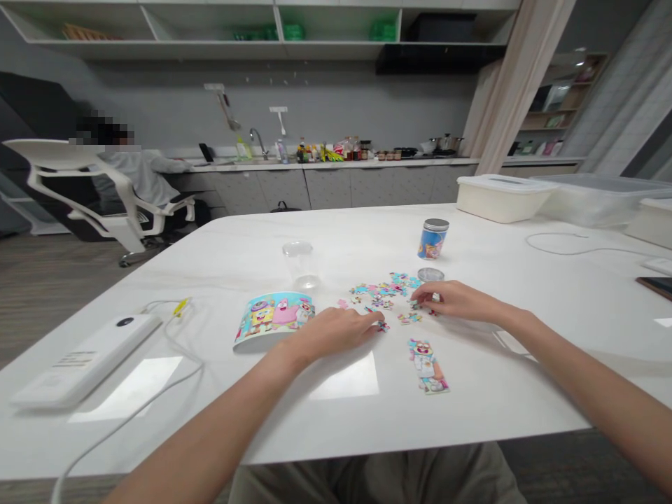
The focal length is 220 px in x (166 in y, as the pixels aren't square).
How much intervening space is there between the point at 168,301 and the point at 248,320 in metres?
0.212

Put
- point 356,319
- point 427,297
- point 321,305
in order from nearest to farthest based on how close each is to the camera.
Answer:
1. point 356,319
2. point 427,297
3. point 321,305

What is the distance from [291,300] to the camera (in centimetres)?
37.8

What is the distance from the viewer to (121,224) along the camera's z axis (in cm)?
168.7

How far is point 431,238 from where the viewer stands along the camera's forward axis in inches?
18.82

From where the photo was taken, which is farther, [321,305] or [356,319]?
[321,305]

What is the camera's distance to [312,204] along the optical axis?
2.141 meters

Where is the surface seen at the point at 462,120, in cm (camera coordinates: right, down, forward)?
(123.2, -170.9, 201.2)

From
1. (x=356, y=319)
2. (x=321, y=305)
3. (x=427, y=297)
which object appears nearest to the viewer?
(x=356, y=319)

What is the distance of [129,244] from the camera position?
1799 mm

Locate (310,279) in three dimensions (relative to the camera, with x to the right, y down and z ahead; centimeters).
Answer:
(-5.3, 7.8, 47.5)

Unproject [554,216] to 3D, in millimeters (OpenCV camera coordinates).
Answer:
(770, -167, 692)

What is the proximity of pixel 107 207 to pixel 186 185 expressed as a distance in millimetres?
579

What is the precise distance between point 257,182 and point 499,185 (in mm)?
1950

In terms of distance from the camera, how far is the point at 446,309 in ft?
1.006

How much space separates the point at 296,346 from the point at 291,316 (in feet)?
0.283

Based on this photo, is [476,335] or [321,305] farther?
[321,305]

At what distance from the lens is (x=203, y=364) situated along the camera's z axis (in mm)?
315

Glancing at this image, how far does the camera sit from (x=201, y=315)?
1.369 ft

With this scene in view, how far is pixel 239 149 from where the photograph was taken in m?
2.273

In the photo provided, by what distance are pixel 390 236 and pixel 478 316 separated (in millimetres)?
368

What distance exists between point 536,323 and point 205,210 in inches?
100.13
